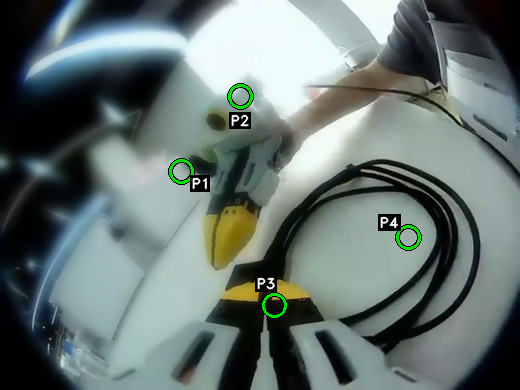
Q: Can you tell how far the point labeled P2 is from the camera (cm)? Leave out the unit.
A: 13.9
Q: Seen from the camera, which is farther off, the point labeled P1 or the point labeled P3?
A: point labeled P1
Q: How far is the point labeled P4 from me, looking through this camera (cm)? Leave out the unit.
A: 8.1
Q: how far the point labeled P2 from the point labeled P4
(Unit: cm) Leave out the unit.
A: 17.8
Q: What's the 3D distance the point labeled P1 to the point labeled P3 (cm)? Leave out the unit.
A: 80.9
